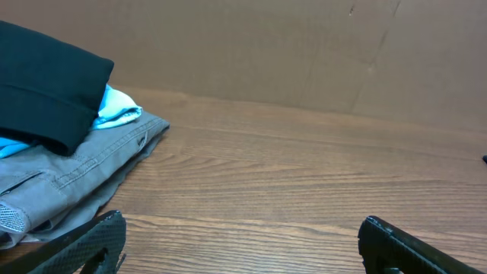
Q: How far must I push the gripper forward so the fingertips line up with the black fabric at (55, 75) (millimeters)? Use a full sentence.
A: Ignoring sideways offset, the black fabric at (55, 75) is ahead of the fingertips along the tool axis by 215 mm.
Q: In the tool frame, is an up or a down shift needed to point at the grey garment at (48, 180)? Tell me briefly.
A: It's down.
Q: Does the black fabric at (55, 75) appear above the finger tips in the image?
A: Yes.
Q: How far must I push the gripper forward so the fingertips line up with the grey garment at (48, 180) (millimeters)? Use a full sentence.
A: Ignoring sideways offset, the grey garment at (48, 180) is ahead of the fingertips along the tool axis by 106 mm.
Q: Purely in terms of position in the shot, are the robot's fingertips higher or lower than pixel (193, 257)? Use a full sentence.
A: In the shot, the robot's fingertips appear higher than pixel (193, 257).
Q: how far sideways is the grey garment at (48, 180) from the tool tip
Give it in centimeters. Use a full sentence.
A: In the left-right direction, the grey garment at (48, 180) is displaced from the claw by 17.3 cm to the left.
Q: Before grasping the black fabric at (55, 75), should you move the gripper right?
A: No
